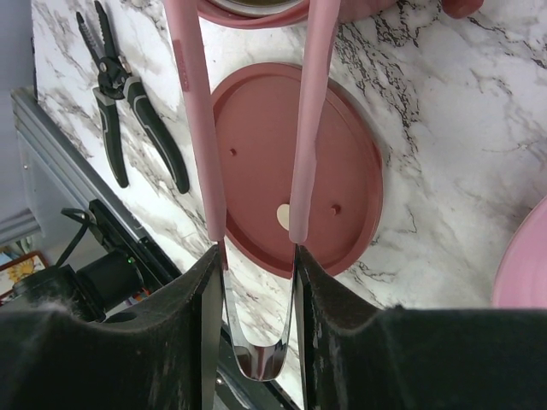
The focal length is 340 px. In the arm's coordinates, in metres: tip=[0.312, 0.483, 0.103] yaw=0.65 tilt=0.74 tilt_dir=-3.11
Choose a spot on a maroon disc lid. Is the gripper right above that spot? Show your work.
Maroon disc lid: at (255, 100)
Where the gripper would land: (339, 194)
Gap right in the picture ≈ -0.063 m
Gap up in the picture ≈ 0.049 m
Picture right, in the arm's axes = (cos(yaw), sin(yaw)) = (cos(0.65), sin(0.65)) = (0.796, 0.605)
Picture up, in the arm's axes = (-sin(yaw), cos(yaw)) = (-0.605, 0.796)
Move = gap right × picture right + gap up × picture up = -0.063 × (0.796, 0.605) + 0.049 × (-0.605, 0.796) = (-0.080, 0.001) m
Goal = tip + move = (0.312, 0.483) + (-0.080, 0.001) = (0.232, 0.484) m
Distance to move = √((-0.080)² + 0.001²) = 0.080 m
Lined up (within 0.02 m)? 0.080 ≥ 0.02, so no
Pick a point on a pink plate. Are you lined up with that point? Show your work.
Pink plate: at (521, 279)
Where the gripper would land: (339, 194)
Gap right in the picture ≈ 0.098 m
Gap up in the picture ≈ -0.018 m
Picture right, in the arm's axes = (cos(yaw), sin(yaw)) = (cos(0.65), sin(0.65)) = (0.796, 0.605)
Picture up, in the arm's axes = (-sin(yaw), cos(yaw)) = (-0.605, 0.796)
Move = gap right × picture right + gap up × picture up = 0.098 × (0.796, 0.605) + (-0.018) × (-0.605, 0.796) = (0.089, 0.045) m
Goal = tip + move = (0.312, 0.483) + (0.089, 0.045) = (0.401, 0.528) m
Distance to move = √(0.089² + 0.045²) = 0.100 m
Lined up (within 0.02 m)? 0.100 ≥ 0.02, so no
